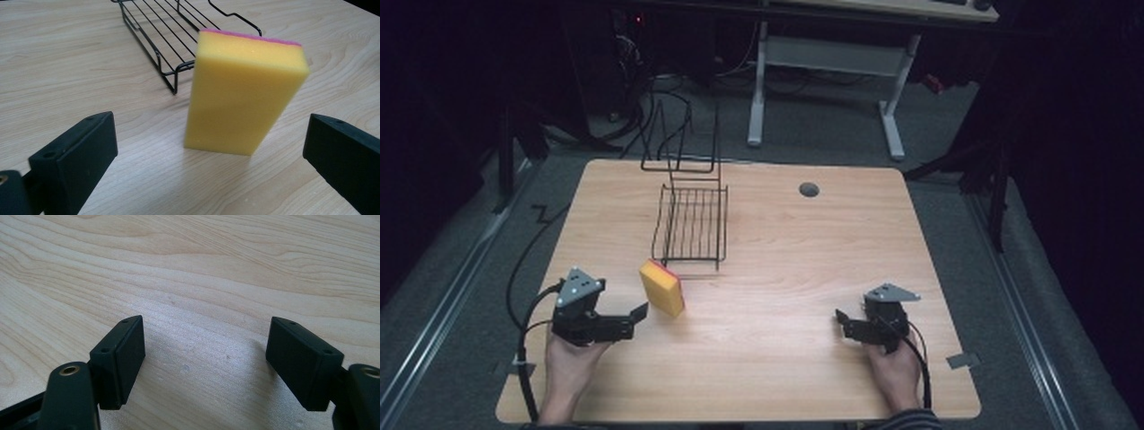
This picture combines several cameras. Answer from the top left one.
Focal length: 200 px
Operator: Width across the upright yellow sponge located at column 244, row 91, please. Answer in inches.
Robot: 2.6 inches
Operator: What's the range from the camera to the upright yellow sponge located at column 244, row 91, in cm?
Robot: 12.9 centimetres
